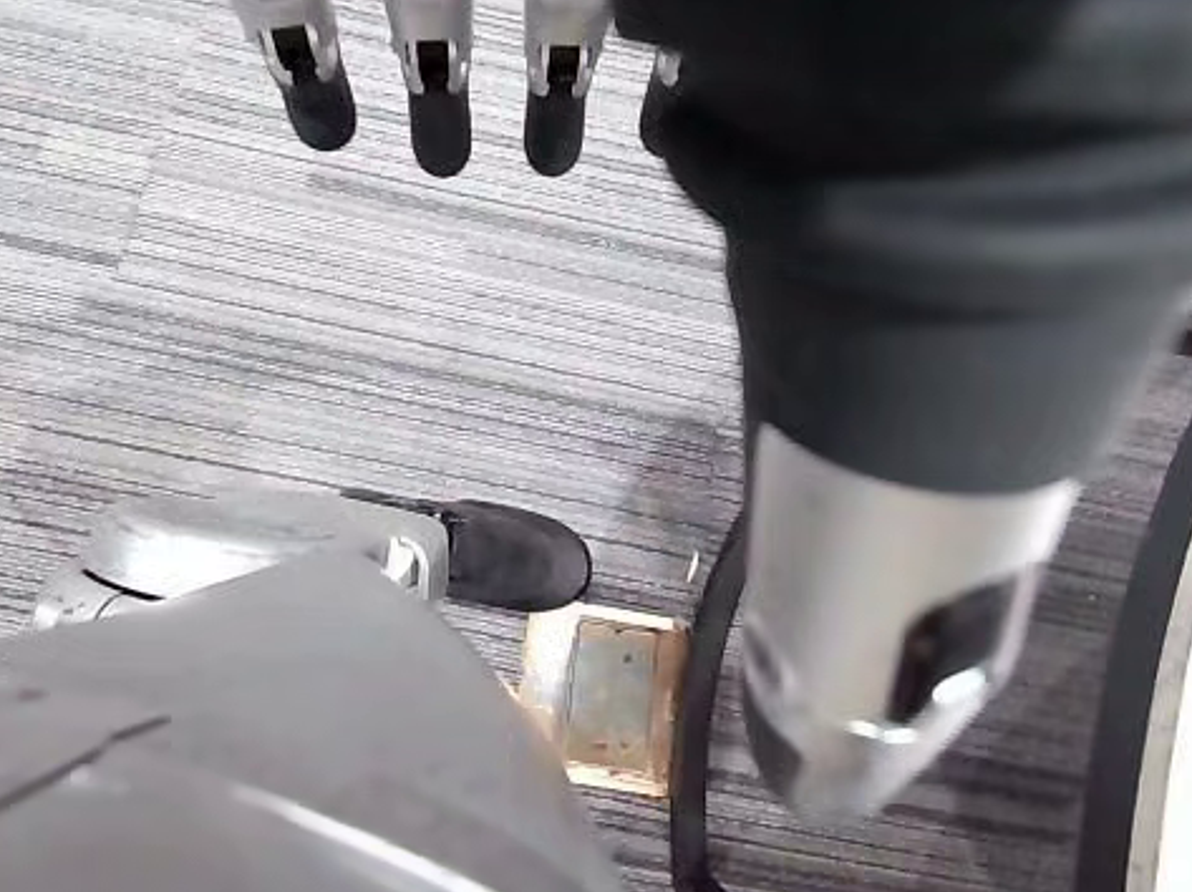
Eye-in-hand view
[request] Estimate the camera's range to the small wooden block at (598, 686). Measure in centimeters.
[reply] 50.2 centimeters
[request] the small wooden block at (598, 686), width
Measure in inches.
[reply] 4.0 inches
